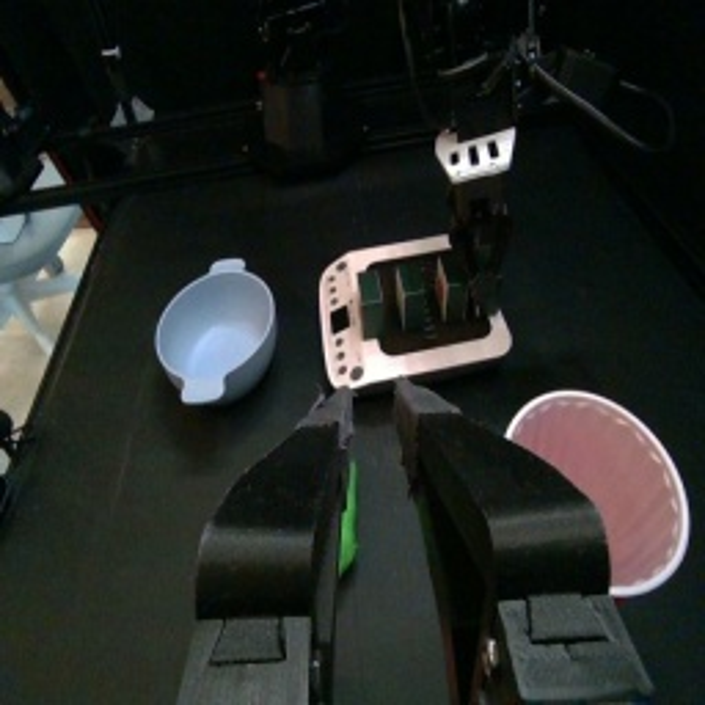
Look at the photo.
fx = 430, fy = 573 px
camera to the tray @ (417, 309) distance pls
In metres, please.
0.415 m

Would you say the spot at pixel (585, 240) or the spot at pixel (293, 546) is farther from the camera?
the spot at pixel (585, 240)

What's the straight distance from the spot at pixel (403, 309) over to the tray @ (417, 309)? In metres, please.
0.013 m

